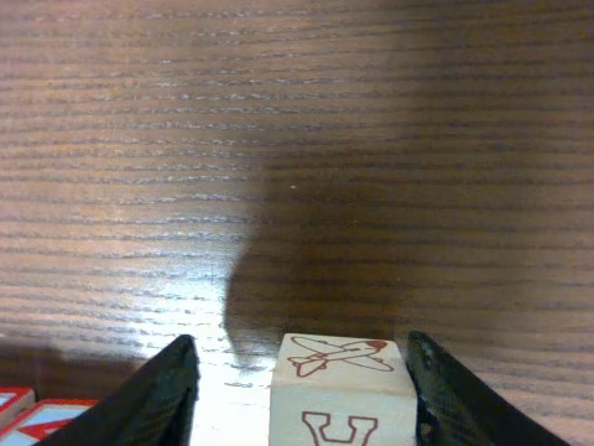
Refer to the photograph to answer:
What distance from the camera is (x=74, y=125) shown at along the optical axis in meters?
0.113

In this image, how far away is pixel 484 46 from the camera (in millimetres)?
102

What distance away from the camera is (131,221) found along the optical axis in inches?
4.47

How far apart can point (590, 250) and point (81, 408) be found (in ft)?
0.476

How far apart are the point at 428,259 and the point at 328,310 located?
0.030m

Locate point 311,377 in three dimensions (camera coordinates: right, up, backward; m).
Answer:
(0.003, -0.033, -0.086)

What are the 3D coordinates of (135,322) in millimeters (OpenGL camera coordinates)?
(-47, -29, -115)

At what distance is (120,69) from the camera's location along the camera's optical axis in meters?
0.110

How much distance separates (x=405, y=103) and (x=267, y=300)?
64mm

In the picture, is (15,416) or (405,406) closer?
(405,406)

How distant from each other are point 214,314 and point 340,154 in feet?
0.185

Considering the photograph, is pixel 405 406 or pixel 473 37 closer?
pixel 405 406

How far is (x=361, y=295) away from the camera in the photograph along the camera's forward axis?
110mm

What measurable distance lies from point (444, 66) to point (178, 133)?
2.87 inches

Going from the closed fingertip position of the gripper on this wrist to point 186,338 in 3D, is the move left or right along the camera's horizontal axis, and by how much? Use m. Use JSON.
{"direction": "left", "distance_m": 0.024}

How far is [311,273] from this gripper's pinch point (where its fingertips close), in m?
0.026

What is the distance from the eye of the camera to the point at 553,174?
0.339 feet

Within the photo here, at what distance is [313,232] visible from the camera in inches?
4.30

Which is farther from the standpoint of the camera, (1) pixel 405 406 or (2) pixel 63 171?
(2) pixel 63 171

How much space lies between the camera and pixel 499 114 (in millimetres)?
103

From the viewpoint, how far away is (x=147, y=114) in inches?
4.36

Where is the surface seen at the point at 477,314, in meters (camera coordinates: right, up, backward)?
(0.048, -0.024, -0.107)

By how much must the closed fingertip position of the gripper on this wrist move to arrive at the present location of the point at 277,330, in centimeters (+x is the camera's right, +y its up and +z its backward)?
(-0.5, 0.5, -1.7)

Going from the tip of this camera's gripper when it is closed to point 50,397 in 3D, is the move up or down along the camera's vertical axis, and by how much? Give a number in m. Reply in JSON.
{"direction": "down", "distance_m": 0.018}

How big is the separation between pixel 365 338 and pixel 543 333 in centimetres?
4.7
